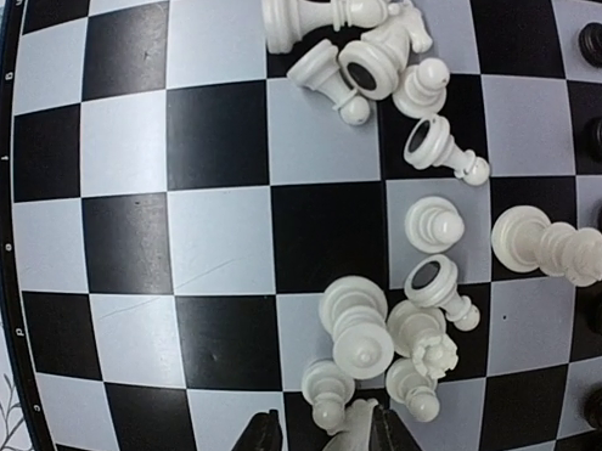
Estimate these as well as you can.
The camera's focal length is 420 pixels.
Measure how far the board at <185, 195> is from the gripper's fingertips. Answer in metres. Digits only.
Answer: 0.075
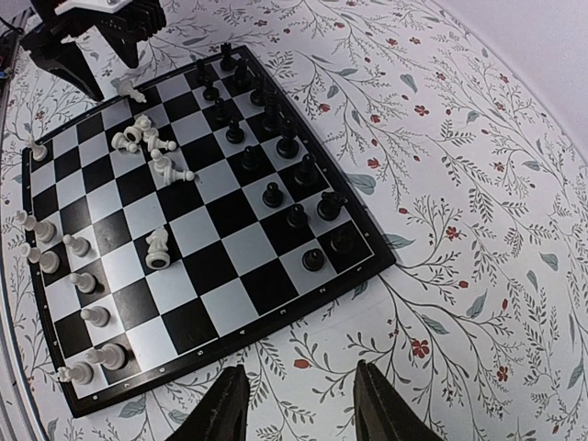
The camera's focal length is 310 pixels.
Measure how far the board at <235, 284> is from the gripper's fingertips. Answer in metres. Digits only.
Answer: 0.128
